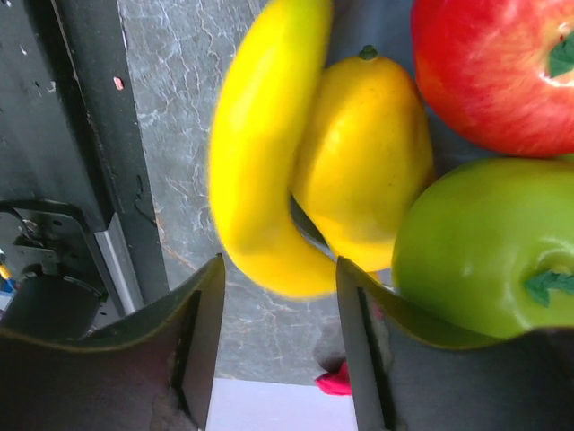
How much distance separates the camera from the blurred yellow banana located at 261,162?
11.2 centimeters
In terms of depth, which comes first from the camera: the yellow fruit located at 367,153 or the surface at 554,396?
The surface at 554,396
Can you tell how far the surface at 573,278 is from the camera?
8.7 centimeters
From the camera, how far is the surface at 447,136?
17.2 centimeters
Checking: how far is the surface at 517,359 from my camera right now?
3.9 centimeters
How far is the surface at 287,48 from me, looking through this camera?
9.5 centimeters
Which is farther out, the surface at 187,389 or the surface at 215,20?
The surface at 215,20
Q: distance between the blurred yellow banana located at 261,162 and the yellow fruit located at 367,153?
3.7 centimeters
